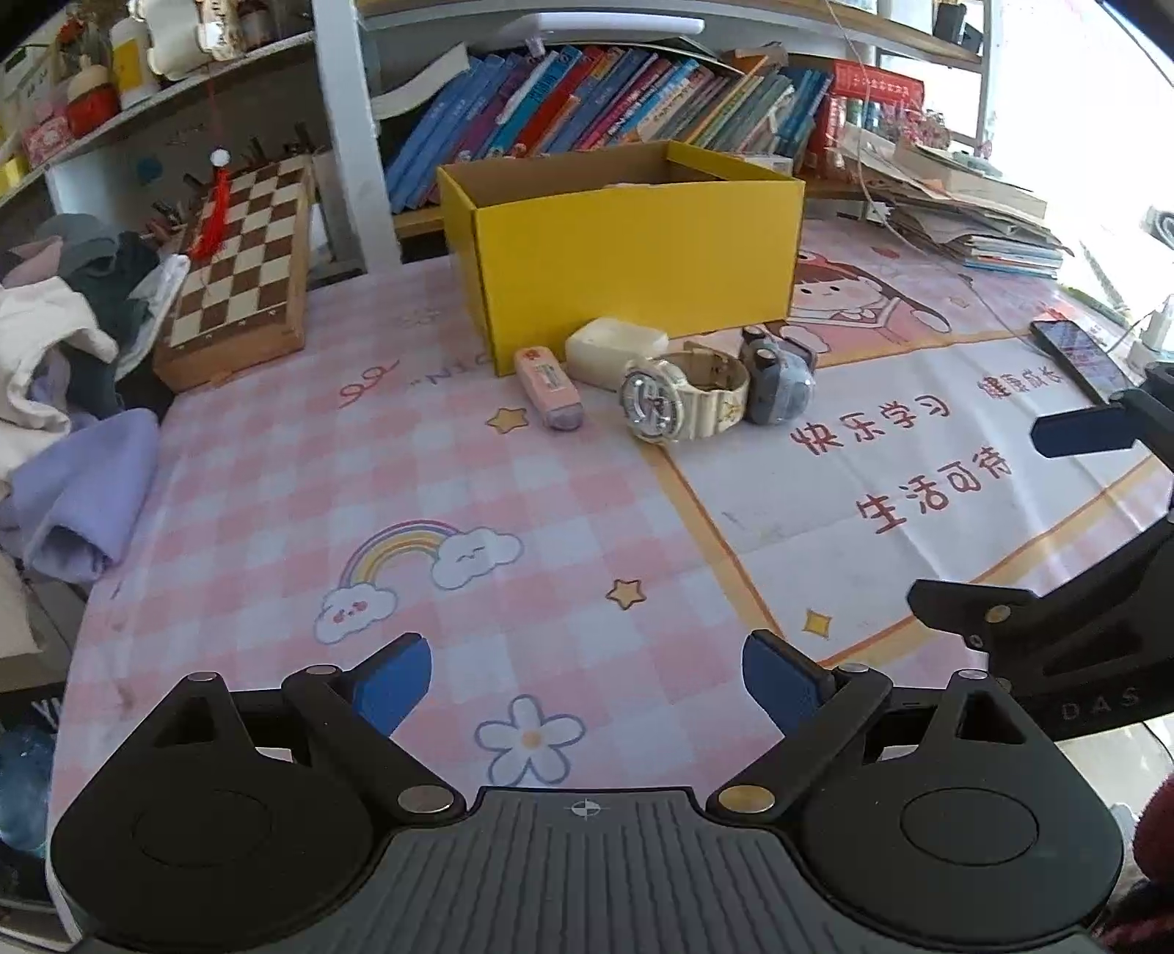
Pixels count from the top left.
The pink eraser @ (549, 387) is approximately 2.7 centimeters in width.
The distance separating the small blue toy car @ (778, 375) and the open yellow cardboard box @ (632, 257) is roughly 12.3 centimeters.
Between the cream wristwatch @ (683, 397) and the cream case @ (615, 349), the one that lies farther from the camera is the cream case.
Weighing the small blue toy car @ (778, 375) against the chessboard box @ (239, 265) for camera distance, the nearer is the small blue toy car.
